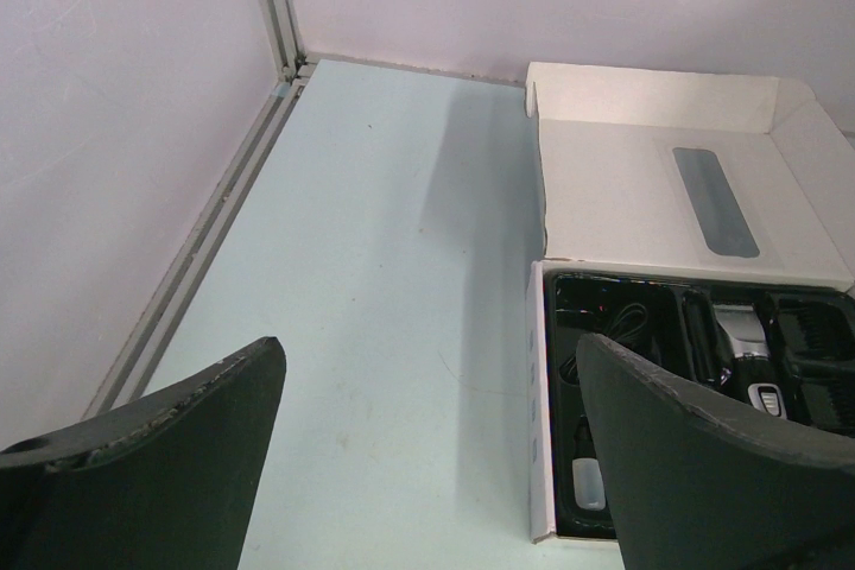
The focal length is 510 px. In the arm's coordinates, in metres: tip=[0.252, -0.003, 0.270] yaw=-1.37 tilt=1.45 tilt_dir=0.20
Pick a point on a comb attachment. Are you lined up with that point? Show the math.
Comb attachment: at (812, 331)
Going straight down, the gripper lands at: (429, 512)
Gap right in the picture ~ 0.303 m
Gap up in the picture ~ 0.122 m
Picture right, in the arm's axes = (cos(yaw), sin(yaw)) = (cos(-1.37), sin(-1.37)) = (0.199, -0.980)
Picture up, in the arm's axes = (-sin(yaw), cos(yaw)) = (0.980, 0.199)
Move = gap right * picture right + gap up * picture up = 0.303 * (0.199, -0.980) + 0.122 * (0.980, 0.199) = (0.180, -0.273) m
Goal = tip + move = (0.252, -0.003) + (0.180, -0.273) = (0.432, -0.276) m
Distance to move = sqrt(0.180**2 + (-0.273)**2) = 0.327 m
Lined up (within 0.02 m)? 0.327 >= 0.02, so no
